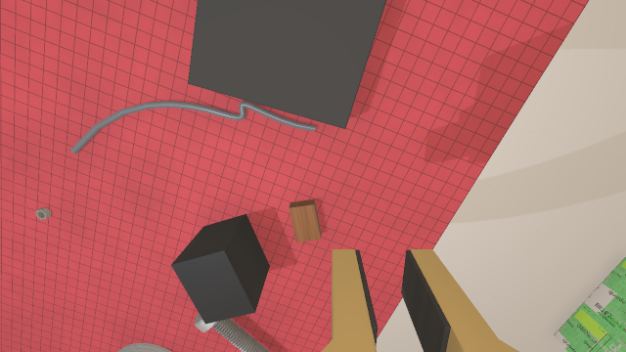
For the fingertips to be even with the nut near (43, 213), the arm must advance 129 mm.
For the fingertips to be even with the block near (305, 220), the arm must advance 114 mm.
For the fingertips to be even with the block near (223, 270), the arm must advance 70 mm.
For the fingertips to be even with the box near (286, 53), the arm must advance 90 mm.
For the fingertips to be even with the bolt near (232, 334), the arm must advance 105 mm.
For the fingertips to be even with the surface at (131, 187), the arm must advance 131 mm.
